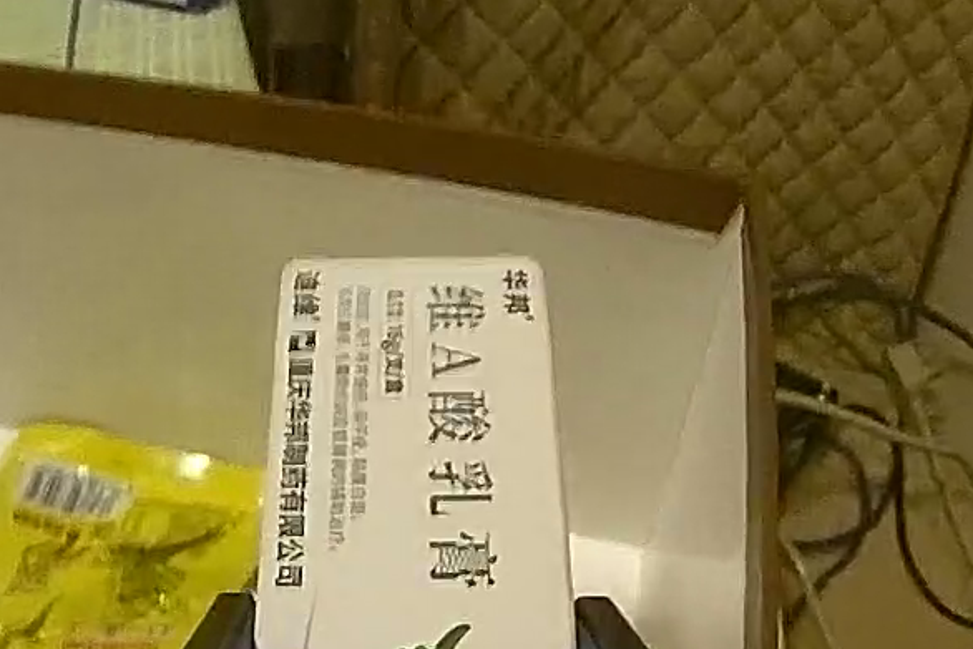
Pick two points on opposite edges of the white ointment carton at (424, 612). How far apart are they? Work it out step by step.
True size: about 3.4 cm
Edges: (258, 612), (573, 612)
Apparent size = 573 - 258 = 315 px
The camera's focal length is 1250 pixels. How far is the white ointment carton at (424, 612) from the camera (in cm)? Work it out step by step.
Depth = focal length * true size / apparent size = 1250 * 3.4 / 315 = 13.5 cm
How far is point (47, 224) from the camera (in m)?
0.27
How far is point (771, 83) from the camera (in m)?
0.68
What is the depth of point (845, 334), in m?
0.80
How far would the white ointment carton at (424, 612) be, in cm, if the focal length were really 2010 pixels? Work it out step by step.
Depth = focal length * true size / apparent size = 2010 * 3.4 / 315 = 21.7 cm
